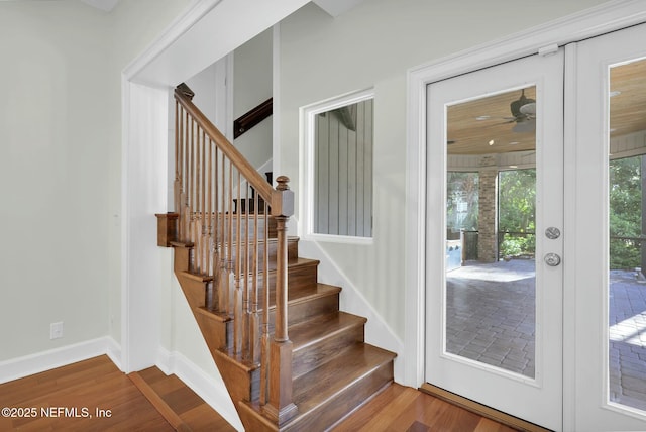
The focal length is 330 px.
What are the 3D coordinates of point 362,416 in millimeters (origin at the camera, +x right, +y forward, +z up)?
(225, 1840, -1129)

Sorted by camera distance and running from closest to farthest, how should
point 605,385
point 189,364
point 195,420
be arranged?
point 605,385 < point 195,420 < point 189,364

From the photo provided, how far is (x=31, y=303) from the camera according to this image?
2449 millimetres

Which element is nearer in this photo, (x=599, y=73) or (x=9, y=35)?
(x=599, y=73)

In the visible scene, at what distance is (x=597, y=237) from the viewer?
157 cm

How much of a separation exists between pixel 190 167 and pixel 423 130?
1.64 m

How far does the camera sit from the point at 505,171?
191cm

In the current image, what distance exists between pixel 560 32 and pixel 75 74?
3317 millimetres

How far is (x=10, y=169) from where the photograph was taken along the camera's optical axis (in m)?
2.34

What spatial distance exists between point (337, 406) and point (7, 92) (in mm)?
3050

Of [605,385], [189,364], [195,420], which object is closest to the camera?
[605,385]

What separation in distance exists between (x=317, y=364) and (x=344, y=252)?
2.82 ft

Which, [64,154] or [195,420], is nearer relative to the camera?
[195,420]

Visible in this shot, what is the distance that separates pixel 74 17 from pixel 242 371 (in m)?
3.00

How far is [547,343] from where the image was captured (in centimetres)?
170

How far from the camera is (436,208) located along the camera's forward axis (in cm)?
210

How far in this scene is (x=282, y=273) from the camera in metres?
1.53

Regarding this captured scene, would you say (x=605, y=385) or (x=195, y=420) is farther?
(x=195, y=420)

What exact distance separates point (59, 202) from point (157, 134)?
95 cm

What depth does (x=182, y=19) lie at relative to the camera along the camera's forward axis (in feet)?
5.63

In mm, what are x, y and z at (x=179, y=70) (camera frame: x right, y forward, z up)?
(-981, 2227, 995)

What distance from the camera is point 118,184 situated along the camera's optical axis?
2576 mm

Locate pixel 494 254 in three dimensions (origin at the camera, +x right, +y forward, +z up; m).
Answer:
(1.04, 1.98, -0.24)
